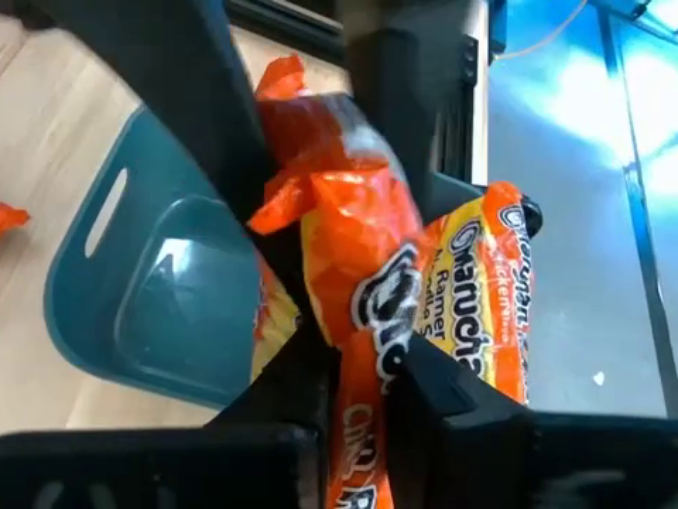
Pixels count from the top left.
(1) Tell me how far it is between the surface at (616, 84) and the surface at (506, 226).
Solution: approximately 249 centimetres
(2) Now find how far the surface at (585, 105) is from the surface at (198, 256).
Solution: approximately 225 centimetres
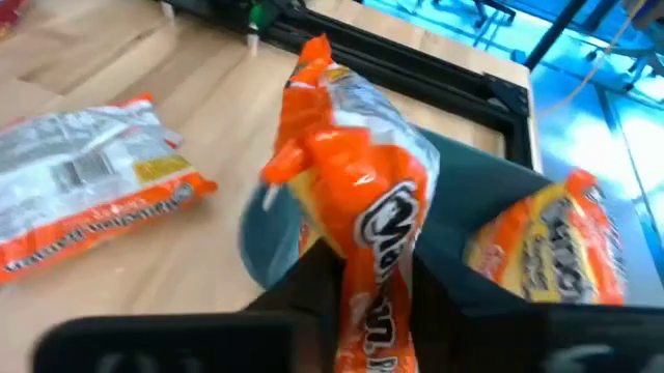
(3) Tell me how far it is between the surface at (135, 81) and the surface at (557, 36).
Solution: approximately 241 centimetres
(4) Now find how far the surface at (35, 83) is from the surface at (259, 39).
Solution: approximately 22 centimetres
